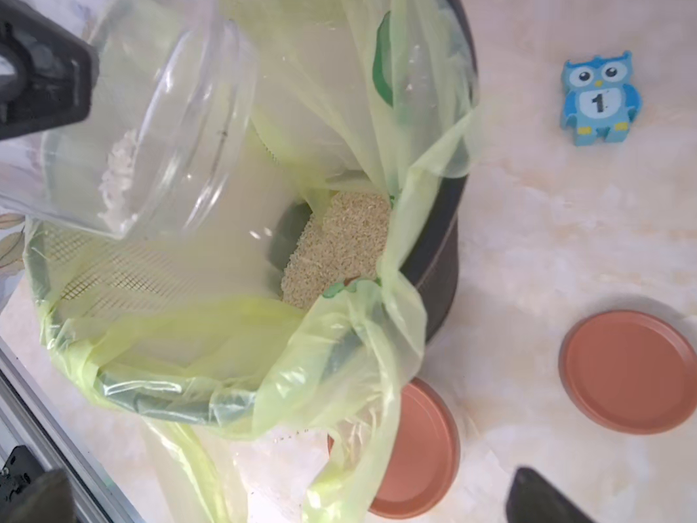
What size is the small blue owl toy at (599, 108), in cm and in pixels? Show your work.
Actual size ≈ 6.6 cm
Endpoints: (591, 60), (605, 140)
Size in the image = √((605 - 591)² + (140 - 60)²) = 81 px
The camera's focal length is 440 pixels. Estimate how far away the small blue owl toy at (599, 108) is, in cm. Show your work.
Distance from the camera = focal length × actual size / size in the image = 440 × 6.6 / 81 = 35.9 cm
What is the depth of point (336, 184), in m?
0.405
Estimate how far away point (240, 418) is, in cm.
15.5
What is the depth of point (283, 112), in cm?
31.5
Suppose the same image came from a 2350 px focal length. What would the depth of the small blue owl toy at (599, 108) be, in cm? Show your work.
Distance from the camera = focal length × actual size / size in the image = 2350 × 6.6 / 81 = 191.5 cm
